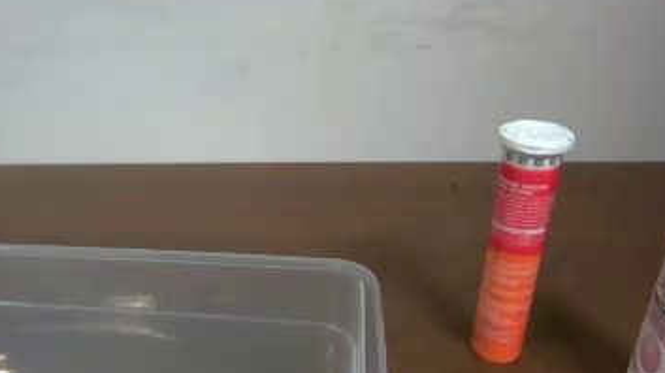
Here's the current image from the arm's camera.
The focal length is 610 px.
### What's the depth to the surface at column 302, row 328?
0.287 meters

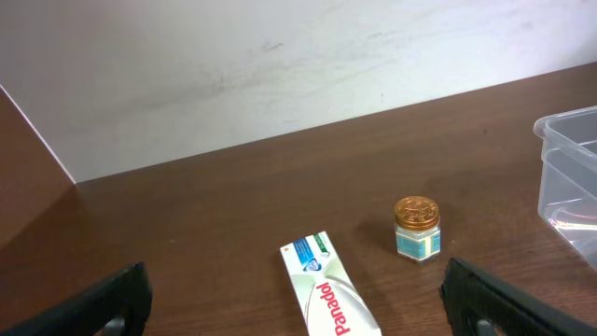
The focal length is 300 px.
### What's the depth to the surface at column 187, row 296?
0.325 meters

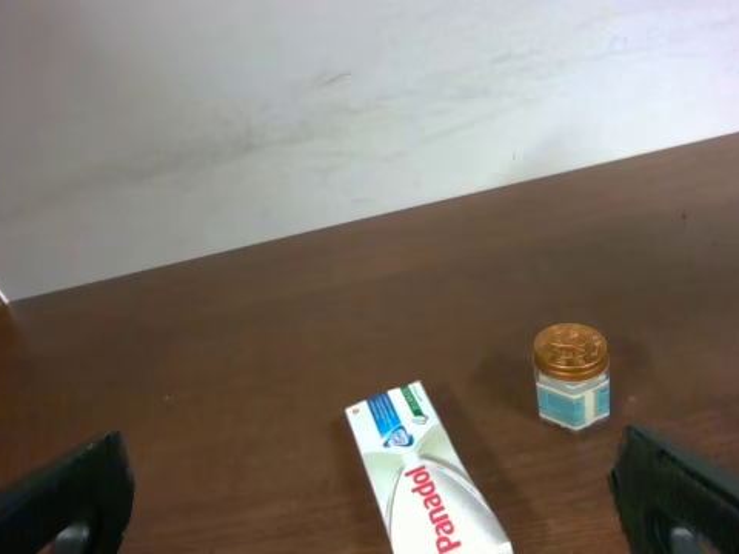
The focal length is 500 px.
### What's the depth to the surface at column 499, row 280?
0.443 meters

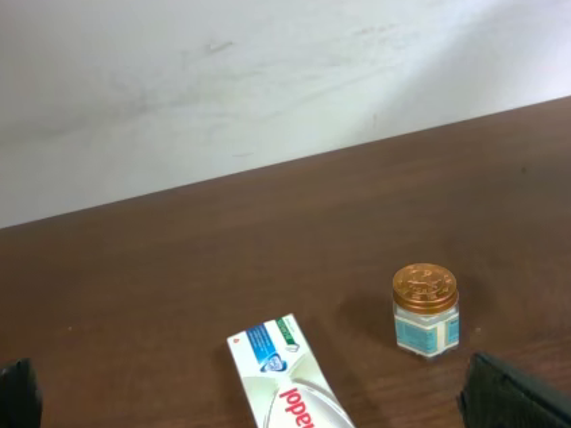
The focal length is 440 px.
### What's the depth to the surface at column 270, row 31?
0.555 meters

